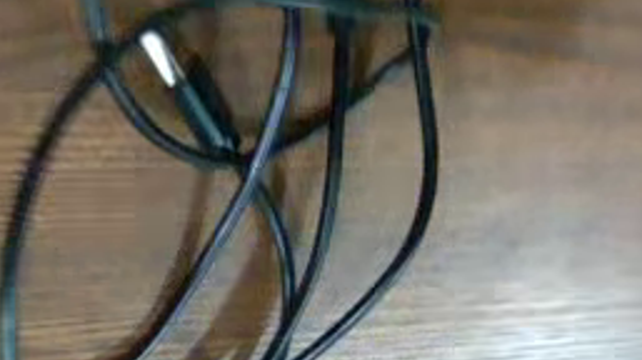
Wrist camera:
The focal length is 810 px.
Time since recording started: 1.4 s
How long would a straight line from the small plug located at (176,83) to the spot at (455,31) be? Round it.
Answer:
approx. 7cm
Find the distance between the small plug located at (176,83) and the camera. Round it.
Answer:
approx. 18cm
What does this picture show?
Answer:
It shows dark cables and a silver-tipped connector lying on a brown wood-grain surface.
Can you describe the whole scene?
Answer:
Several dark cables curve and cross over one another on a brown surface with a wood-like grain. A connector with a shiny metal end lies among them toward the upper left. The image is blurry, and the surface looks brighter toward the lower right.
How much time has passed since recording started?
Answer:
1.4 seconds
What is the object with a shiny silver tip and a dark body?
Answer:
It looks like a connector plug on the end of a cable.
